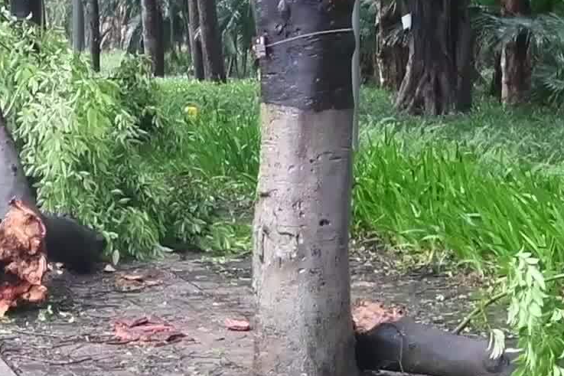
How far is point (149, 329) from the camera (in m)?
7.219
